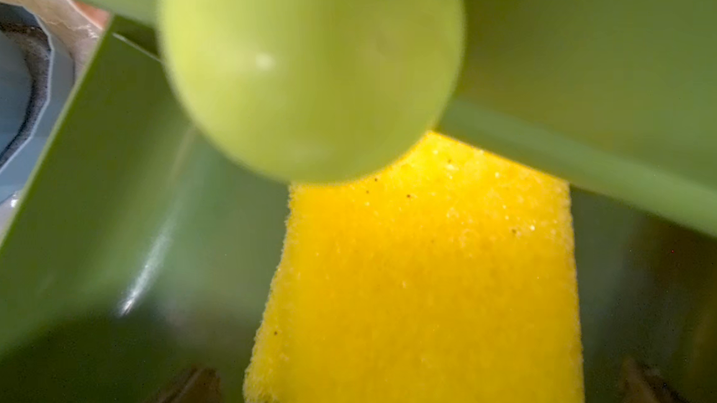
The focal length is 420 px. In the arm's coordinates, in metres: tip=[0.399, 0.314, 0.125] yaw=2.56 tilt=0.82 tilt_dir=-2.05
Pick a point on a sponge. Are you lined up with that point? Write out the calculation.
Sponge: at (418, 332)
Where the gripper would land, going straight down: (410, 386)
Offset right in the picture ≈ 0.002 m
Offset up in the picture ≈ 0.011 m
Picture right, in the arm's axes = (cos(yaw), sin(yaw)) = (cos(2.56), sin(2.56)) = (-0.836, 0.549)
Picture up, in the arm's axes = (-sin(yaw), cos(yaw)) = (-0.549, -0.836)
Move = offset right * picture right + offset up * picture up = 0.002 * (-0.836, 0.549) + 0.011 * (-0.549, -0.836) = (-0.008, -0.008) m
New position = tip + move = (0.399, 0.314) + (-0.008, -0.008) = (0.391, 0.306) m
Length of the move = sqrt((-0.008)^2 + (-0.008)^2) = 0.011 m
Lined up (within 0.02 m)? 0.011 < 0.02, so yes
